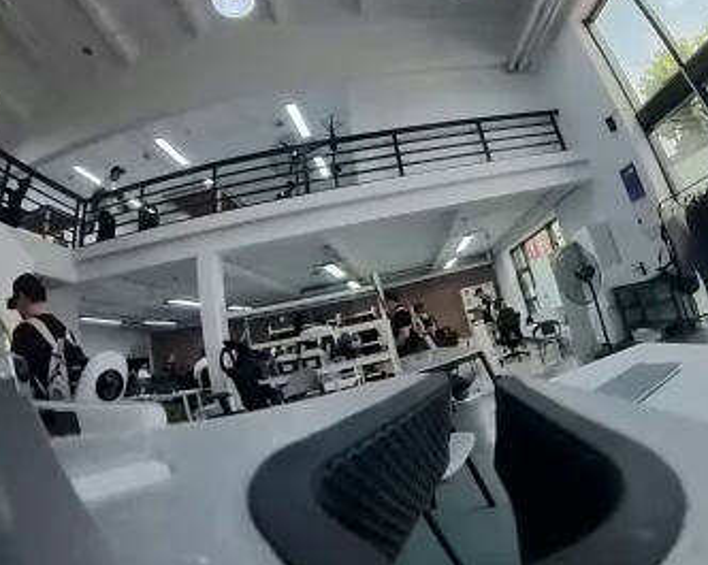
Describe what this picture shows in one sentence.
A tilted, wide-angle view of a bright two-level workspace with white walls, a black-railed mezzanine, shelves, chairs and several people, with two dark gripper fingers over a white surface in the foreground.

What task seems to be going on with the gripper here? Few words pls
No clear task; gripper looks empty

Distance, the spot at pixel 681,163 to the point seen at 630,378 (meters)?
3.54 m

Depth of the spot at pixel 207,120 from the viewer (meters)?
5.89 m

Say whether the point seen at 630,378 is located less than 0.3 m from the camera that shot this. Write 1 for yes and 0 for no.
0

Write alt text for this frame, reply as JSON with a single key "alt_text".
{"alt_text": "Tilted view past two black gripper fingers into a white open-plan workspace with a railed upper floor, a standing fan and people in the background"}

camera to the spot at pixel 532,239 distance pls
Give it in meters.
5.96 m

